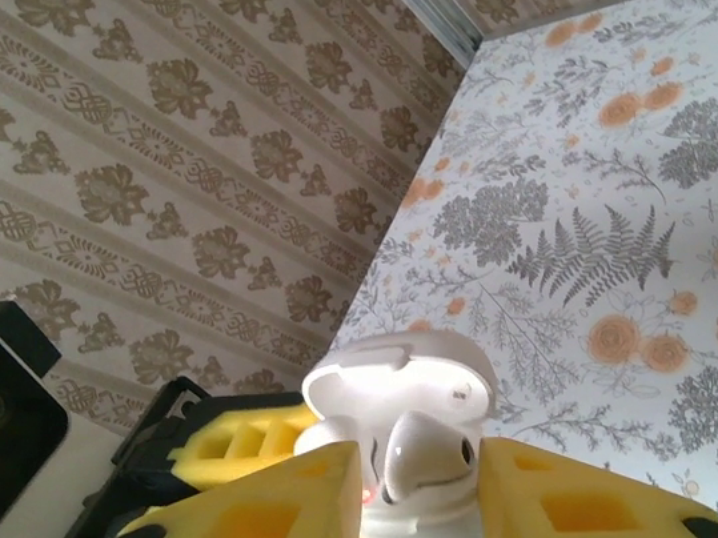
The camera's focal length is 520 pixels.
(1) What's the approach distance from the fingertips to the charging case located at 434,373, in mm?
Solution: 15 mm
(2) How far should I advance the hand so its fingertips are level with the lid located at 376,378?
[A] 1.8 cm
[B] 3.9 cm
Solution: [A] 1.8 cm
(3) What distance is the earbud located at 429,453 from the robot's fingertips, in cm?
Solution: 0.4 cm
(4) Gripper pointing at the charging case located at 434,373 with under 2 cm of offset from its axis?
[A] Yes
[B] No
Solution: [A] Yes
